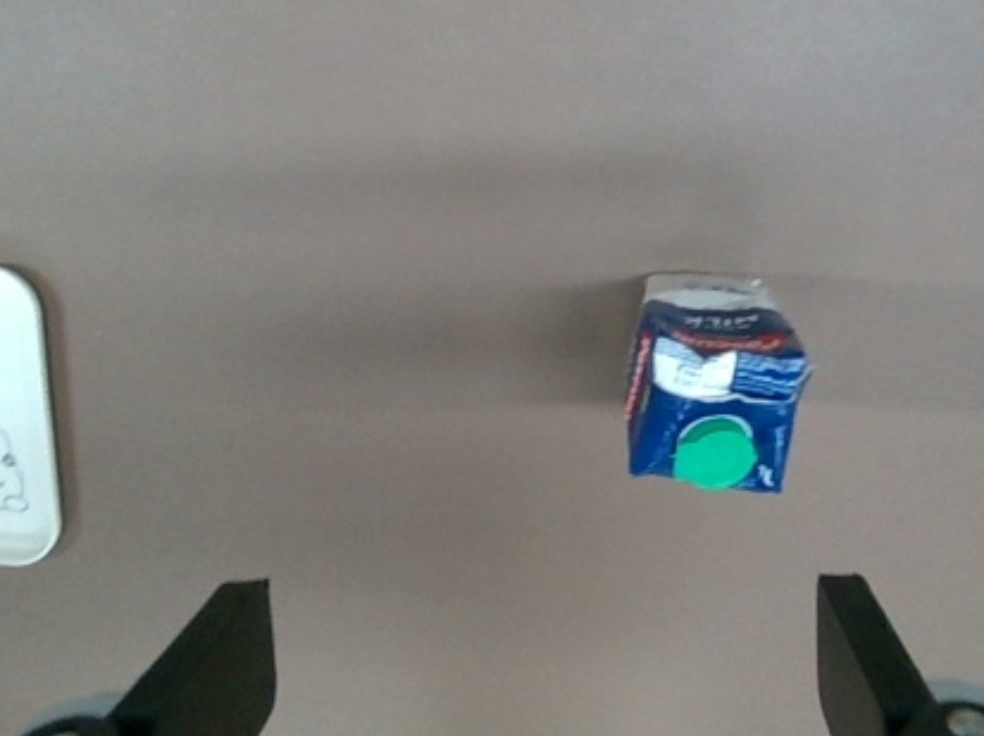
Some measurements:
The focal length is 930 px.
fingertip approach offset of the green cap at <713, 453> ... 22.1 cm
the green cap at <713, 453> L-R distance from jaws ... right by 5.8 cm
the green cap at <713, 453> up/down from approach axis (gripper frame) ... down by 5.0 cm
